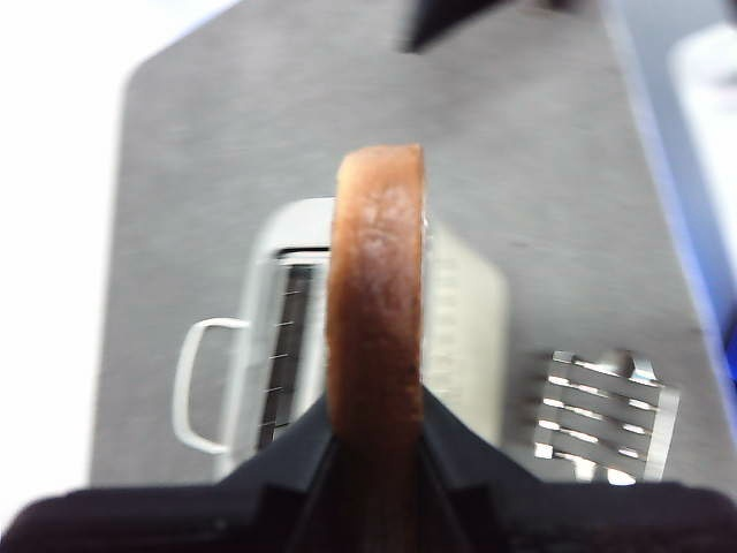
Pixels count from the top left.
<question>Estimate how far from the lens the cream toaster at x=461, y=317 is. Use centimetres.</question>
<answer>The camera is 38.4 cm from the cream toaster at x=461, y=317.</answer>
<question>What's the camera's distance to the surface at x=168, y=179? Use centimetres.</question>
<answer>I'd say 79.9 cm.</answer>
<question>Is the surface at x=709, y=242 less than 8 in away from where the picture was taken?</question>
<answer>Nope</answer>
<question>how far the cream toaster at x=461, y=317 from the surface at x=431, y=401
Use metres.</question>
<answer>My estimate is 0.282 m.</answer>
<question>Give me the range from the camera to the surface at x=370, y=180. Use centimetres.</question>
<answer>Estimated at 9.3 cm.</answer>
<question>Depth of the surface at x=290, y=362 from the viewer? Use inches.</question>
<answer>Roughly 16.2 in.</answer>
